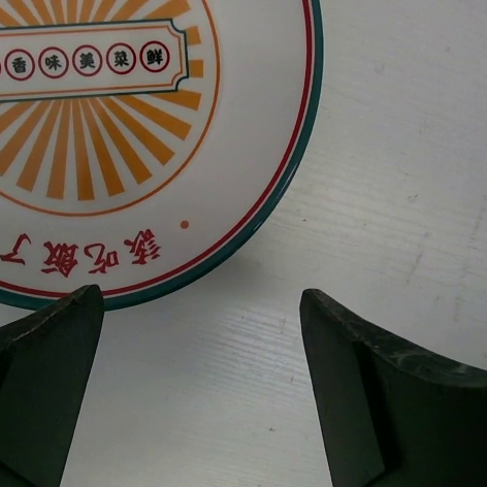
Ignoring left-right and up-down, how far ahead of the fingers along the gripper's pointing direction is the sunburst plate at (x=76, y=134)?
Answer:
approximately 0.067 m
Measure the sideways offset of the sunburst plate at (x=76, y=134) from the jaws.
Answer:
left: 0.054 m
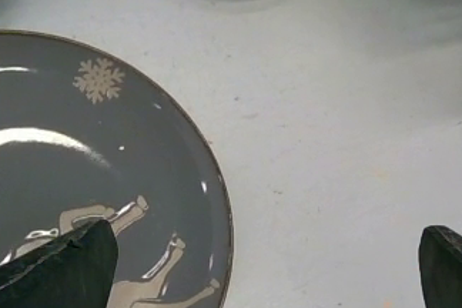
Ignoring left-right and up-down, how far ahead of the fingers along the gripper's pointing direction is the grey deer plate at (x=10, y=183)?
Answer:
approximately 0.096 m
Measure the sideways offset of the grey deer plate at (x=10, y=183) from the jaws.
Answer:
left: 0.137 m
